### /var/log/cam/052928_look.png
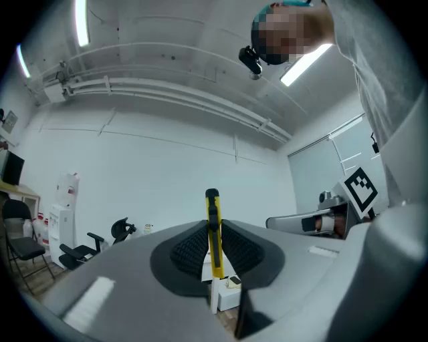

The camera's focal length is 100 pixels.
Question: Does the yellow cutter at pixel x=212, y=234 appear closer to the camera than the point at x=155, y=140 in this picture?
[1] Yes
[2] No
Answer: [1] Yes

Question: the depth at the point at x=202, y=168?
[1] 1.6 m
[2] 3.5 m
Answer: [1] 1.6 m

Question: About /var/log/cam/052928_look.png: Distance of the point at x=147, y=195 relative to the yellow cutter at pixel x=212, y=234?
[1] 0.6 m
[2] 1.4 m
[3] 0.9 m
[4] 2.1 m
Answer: [2] 1.4 m

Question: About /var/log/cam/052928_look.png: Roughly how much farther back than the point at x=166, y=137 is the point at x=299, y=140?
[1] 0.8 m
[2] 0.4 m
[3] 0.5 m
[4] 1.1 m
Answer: [2] 0.4 m

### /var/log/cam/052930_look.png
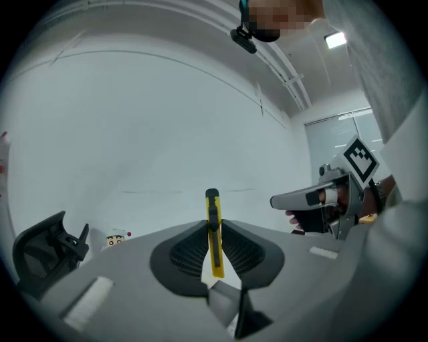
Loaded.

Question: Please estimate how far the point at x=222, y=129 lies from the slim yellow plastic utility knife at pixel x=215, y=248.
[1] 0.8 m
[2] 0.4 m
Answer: [1] 0.8 m

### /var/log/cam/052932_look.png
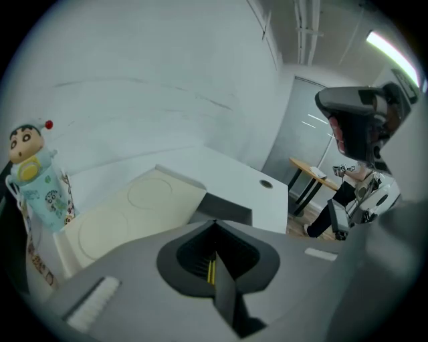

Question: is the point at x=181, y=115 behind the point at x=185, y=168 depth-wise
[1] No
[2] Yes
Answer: [2] Yes

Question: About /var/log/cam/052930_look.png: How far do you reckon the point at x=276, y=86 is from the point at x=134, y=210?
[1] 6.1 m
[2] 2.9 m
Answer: [2] 2.9 m

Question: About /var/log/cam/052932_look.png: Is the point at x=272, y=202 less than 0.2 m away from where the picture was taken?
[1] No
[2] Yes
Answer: [1] No

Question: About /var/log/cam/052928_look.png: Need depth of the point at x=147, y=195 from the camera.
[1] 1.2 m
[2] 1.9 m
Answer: [1] 1.2 m

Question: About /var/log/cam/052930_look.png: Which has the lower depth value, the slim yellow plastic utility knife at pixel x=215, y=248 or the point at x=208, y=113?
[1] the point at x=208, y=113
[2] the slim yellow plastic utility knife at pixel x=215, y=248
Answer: [2] the slim yellow plastic utility knife at pixel x=215, y=248

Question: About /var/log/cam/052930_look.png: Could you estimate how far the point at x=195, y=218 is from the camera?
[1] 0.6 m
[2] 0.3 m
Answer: [1] 0.6 m

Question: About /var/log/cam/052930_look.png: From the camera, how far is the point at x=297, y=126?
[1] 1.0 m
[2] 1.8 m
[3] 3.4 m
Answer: [2] 1.8 m

